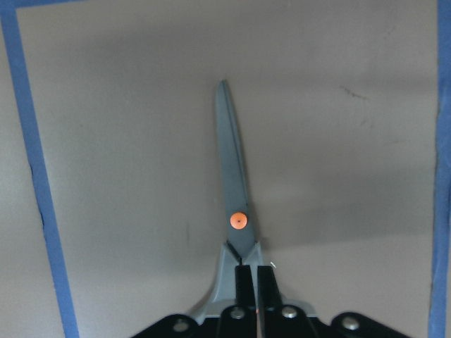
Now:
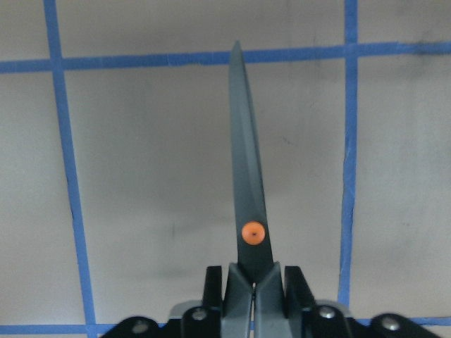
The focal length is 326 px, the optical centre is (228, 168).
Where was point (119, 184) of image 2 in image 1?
[94, 155]
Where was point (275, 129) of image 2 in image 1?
[334, 47]
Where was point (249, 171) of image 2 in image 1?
moved
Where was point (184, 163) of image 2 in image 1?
[191, 114]
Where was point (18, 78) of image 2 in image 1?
out of view
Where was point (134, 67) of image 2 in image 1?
out of view
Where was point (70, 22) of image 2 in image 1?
out of view
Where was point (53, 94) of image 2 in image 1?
out of view
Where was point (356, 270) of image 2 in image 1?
out of view
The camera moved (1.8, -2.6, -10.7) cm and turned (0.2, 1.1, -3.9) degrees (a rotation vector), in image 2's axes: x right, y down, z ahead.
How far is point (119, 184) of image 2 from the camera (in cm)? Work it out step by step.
Same point in image 1: (94, 155)
Lens distortion: small
Without the rotation = (94, 155) rotated by (-0.2, -1.1, 3.9) degrees = (88, 147)
Shift in y = 147 − 184 = -37 px
Pixels from centre = 147 − 168 = -21 px
Depth = (focal length × move down − pixels from centre × move ahead) ÷ shift = (326 × (-2.6) − (-21) × (-10.7)) ÷ (-37) = (-847.6 − 224.7) ÷ (-37) = -1072.3 ÷ (-37) = 29.0 cm
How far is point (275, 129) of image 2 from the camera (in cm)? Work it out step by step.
Same point in image 1: (334, 47)
Lens distortion: small
Without the rotation = (334, 47) rotated by (-0.2, -1.1, 3.9) degrees = (335, 56)
Shift in y = 56 − 129 = -73 px
Pixels from centre = 56 − 168 = -112 px
Depth = (focal length × move down − pixels from centre × move ahead) ÷ shift = (326 × (-2.6) − (-112) × (-10.7)) ÷ (-73) = (-847.6 − 1198.4) ÷ (-73) = -2046 ÷ (-73) = 28.0 cm
